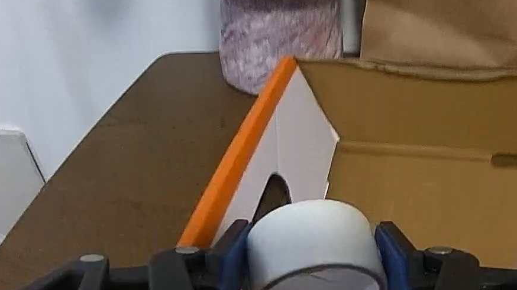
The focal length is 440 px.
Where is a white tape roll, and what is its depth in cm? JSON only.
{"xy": [316, 270], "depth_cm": 11.4}
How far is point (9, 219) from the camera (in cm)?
80.1
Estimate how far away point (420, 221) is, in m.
0.242
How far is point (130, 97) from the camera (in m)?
0.386
